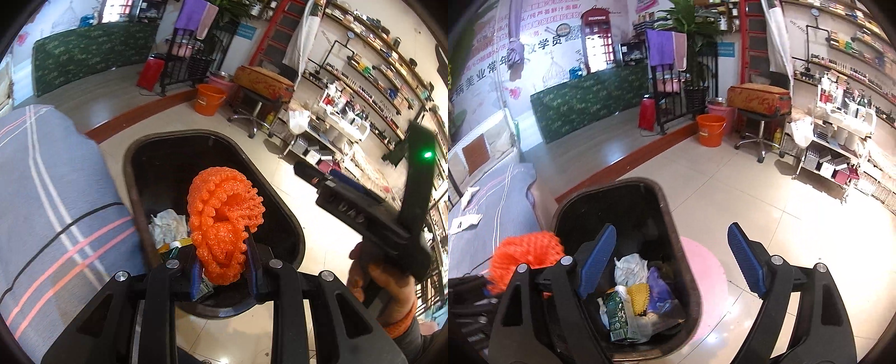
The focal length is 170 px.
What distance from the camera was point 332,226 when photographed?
3.901ft

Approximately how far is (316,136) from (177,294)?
4.957ft

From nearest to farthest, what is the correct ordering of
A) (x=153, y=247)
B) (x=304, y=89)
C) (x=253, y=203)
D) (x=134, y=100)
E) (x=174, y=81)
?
(x=253, y=203) < (x=153, y=247) < (x=134, y=100) < (x=174, y=81) < (x=304, y=89)

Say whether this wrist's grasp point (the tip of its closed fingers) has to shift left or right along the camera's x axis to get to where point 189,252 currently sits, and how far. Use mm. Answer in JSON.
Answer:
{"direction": "left", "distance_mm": 19}

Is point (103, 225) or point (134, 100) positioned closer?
point (103, 225)

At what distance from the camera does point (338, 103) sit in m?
1.099

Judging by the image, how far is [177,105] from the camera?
5.013 ft

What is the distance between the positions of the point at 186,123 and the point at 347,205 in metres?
1.456

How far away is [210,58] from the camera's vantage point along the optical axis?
62.96 inches

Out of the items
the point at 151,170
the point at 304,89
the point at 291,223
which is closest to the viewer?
the point at 291,223

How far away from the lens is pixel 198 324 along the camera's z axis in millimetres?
539

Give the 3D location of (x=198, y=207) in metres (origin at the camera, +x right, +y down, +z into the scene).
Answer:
(-0.014, 0.010, 0.091)

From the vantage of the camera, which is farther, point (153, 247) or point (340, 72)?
point (340, 72)

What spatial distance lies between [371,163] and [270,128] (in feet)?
4.358

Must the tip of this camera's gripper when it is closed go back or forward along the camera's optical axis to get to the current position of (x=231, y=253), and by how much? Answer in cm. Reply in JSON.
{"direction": "back", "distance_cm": 4.1}

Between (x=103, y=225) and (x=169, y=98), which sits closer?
(x=103, y=225)

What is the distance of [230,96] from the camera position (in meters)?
1.761

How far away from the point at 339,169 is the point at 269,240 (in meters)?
1.440

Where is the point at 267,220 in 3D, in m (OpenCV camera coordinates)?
(0.073, 0.054, 0.279)

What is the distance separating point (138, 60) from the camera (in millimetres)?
1777

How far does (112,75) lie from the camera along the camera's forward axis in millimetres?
1390

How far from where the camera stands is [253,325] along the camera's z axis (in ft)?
1.954

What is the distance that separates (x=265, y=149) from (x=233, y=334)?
1.420 m

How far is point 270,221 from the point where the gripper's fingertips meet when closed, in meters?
0.165

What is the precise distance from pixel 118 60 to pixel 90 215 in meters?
2.594

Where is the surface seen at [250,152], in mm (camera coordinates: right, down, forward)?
(217, -301, 1400)

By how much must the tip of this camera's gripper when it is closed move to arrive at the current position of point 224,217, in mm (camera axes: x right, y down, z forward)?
(0, -17, -26)
